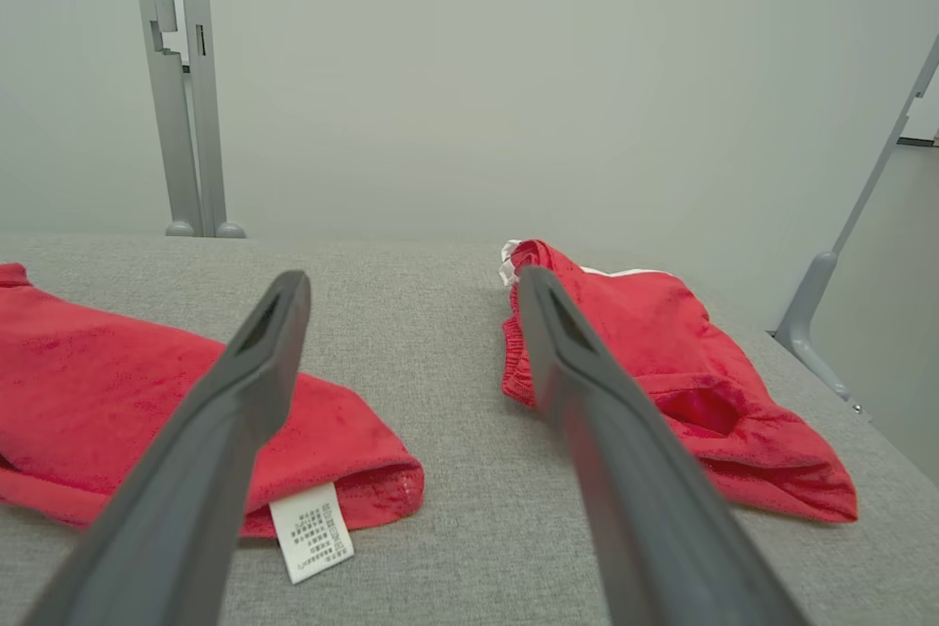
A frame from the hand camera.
I'd like to know the width of the label. Roughly is fine. -> 26 mm
What's the 3D distance the red garment at pixel 769,460 to the label at pixel 307,518? Roughly is fine. -> 210 mm
Tell me the distance between the camera and the red garment at pixel 769,460. Roughly is fine. -> 235 mm
